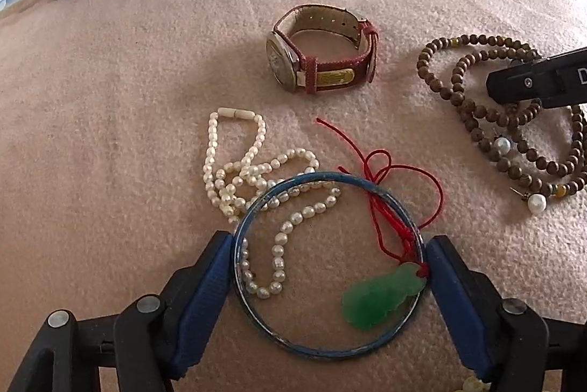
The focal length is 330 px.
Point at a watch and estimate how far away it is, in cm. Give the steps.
Pixel: (298, 71)
Edges: (266, 49), (376, 49)
Size in the image = 376 - 266 = 110 px
Actual size: about 5.6 cm
Depth = focal length * actual size / size in the image = 330 * 5.6 / 110 = 16.8 cm
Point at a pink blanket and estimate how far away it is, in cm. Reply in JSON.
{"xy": [79, 101], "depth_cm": 16.0}
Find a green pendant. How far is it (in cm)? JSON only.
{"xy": [367, 303], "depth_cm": 10.6}
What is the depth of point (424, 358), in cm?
9.5
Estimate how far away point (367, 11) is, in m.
0.210
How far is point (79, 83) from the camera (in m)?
0.169
